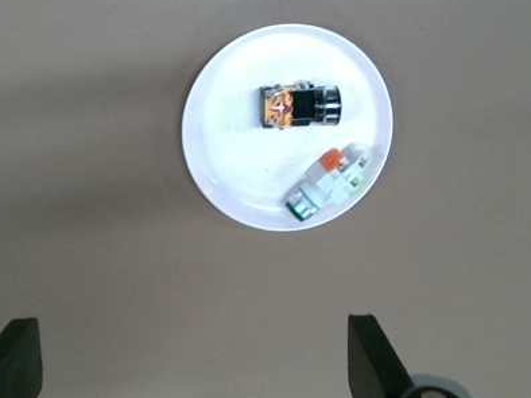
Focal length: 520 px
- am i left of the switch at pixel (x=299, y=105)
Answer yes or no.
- Yes
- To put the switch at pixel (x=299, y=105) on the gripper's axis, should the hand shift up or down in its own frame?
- Up
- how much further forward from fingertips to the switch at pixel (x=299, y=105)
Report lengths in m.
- About 0.28 metres
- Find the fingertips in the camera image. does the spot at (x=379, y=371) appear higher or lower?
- Lower
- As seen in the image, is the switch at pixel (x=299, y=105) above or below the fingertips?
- Above
